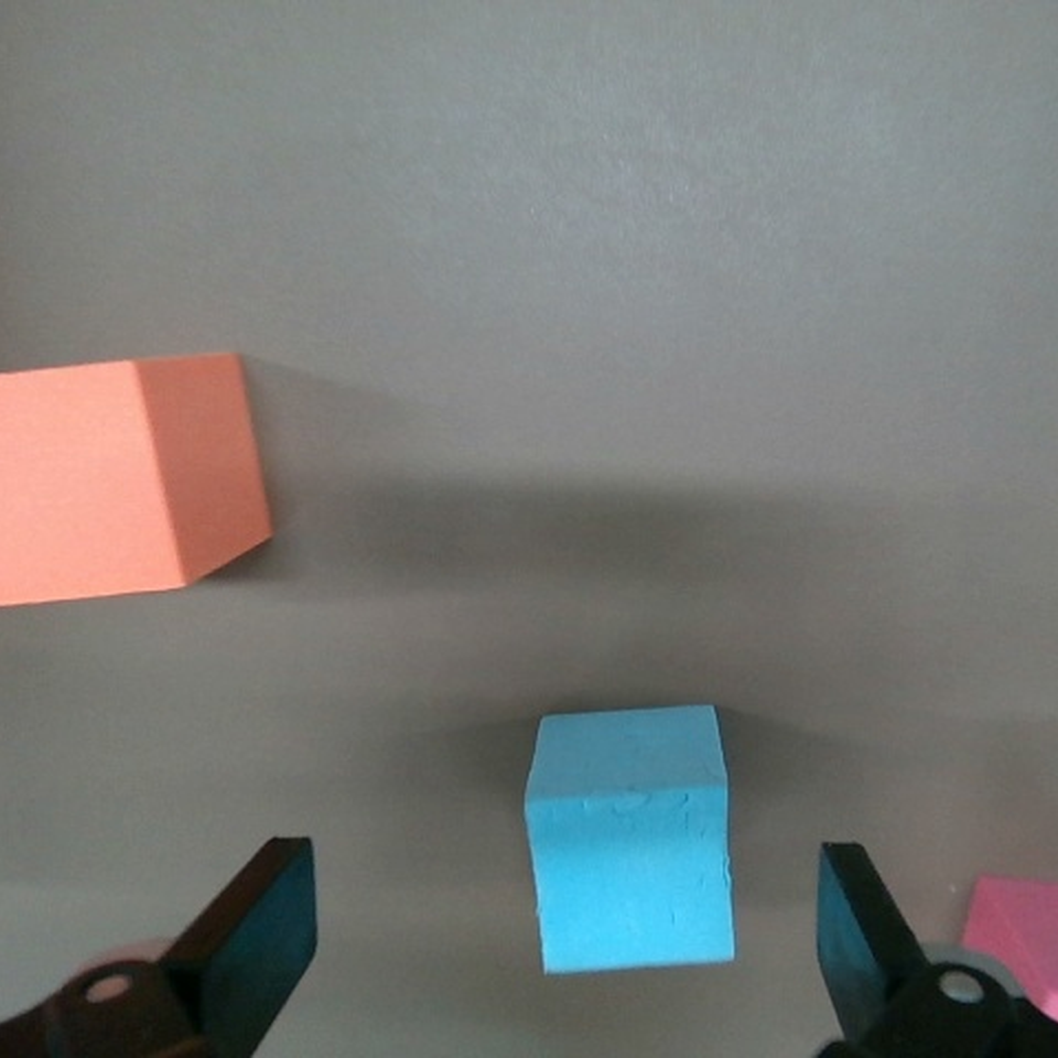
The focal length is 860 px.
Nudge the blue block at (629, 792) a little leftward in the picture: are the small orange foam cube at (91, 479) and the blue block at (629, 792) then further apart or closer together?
closer together
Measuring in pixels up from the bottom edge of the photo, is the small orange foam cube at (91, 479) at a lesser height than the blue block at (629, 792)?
no
